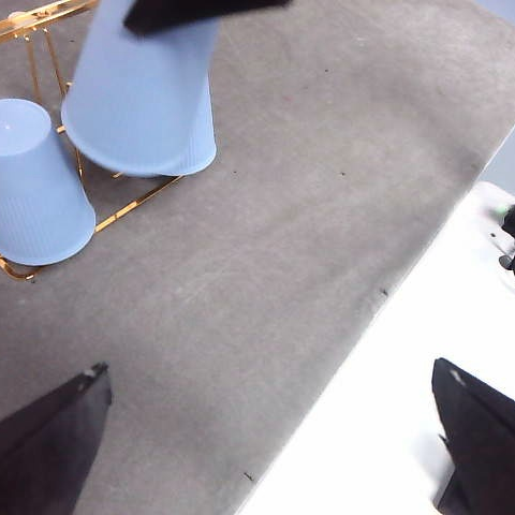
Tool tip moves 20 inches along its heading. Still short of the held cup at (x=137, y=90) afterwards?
No.
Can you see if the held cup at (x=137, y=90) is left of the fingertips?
Yes.
